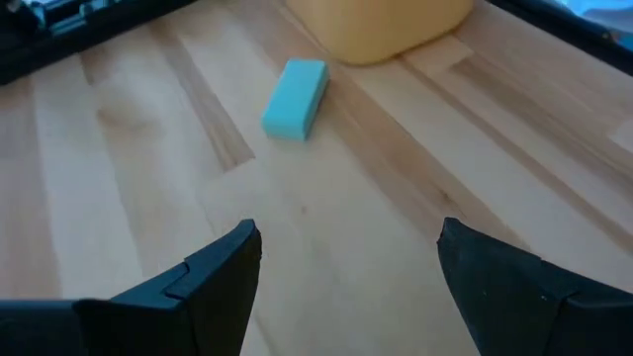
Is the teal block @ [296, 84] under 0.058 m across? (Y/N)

Y

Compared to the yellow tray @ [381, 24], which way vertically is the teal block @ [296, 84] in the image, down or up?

down

